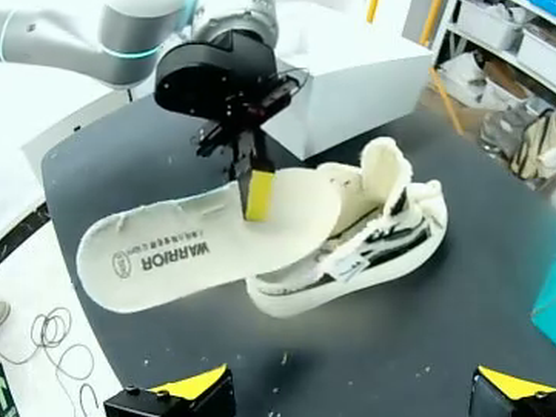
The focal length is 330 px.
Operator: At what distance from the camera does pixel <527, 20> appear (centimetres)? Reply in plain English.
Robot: The depth of pixel <527, 20> is 143.3 cm.
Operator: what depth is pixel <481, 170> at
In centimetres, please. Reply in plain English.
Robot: Pixel <481, 170> has a depth from the camera of 50.0 cm.
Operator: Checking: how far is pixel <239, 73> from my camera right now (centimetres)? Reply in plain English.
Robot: The estimated depth of pixel <239, 73> from the camera is 25.9 cm.
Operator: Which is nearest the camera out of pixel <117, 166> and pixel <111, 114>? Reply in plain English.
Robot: Between pixel <117, 166> and pixel <111, 114>, the one more in the foreground is pixel <117, 166>.
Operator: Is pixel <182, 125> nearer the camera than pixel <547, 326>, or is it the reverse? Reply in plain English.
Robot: Between pixel <182, 125> and pixel <547, 326>, the one that comes first in depth is pixel <547, 326>.
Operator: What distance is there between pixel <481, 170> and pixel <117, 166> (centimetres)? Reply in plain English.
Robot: The estimated distance from pixel <117, 166> to pixel <481, 170> is 62.2 cm.
